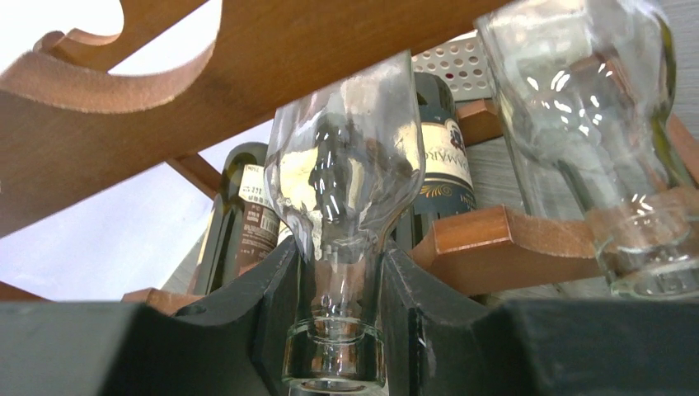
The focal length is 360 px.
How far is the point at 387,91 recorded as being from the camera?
126 millimetres

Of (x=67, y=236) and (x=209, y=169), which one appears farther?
(x=67, y=236)

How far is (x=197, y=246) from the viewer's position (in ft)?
1.630

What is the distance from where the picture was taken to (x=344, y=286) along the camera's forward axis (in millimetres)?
117

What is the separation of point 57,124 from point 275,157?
6.1 cm

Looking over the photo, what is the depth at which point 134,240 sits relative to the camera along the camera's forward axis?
520mm

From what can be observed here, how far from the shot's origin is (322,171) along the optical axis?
0.388 ft

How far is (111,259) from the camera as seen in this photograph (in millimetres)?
504

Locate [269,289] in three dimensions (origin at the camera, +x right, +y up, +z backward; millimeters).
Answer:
(-19, -22, -90)

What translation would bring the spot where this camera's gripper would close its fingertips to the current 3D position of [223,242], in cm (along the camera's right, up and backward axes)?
(-11.1, -1.9, -18.6)

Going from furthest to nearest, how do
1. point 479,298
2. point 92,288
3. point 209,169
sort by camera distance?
point 92,288 > point 209,169 > point 479,298

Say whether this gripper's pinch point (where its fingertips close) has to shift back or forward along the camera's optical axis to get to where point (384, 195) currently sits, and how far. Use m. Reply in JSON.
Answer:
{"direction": "back", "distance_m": 0.028}

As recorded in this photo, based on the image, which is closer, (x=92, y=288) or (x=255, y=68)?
(x=255, y=68)

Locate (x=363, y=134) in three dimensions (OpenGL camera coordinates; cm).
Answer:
(0.6, 2.3, -12.0)

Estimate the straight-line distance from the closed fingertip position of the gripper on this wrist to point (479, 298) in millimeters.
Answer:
126

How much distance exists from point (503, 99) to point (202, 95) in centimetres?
12.1

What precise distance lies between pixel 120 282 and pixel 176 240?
96mm

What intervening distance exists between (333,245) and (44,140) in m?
0.087

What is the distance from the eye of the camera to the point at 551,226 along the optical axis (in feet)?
0.408

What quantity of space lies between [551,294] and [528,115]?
0.502ft

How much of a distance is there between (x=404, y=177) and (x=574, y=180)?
59 millimetres

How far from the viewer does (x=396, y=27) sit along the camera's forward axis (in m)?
0.067

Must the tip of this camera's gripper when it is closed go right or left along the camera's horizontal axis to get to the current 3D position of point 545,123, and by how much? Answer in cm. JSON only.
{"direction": "right", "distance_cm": 7.6}

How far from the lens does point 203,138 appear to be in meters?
0.093

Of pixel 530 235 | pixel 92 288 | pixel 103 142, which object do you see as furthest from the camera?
pixel 92 288

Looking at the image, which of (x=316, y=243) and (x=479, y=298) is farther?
(x=479, y=298)

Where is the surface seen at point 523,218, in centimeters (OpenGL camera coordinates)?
(6.2, -0.5, -12.3)
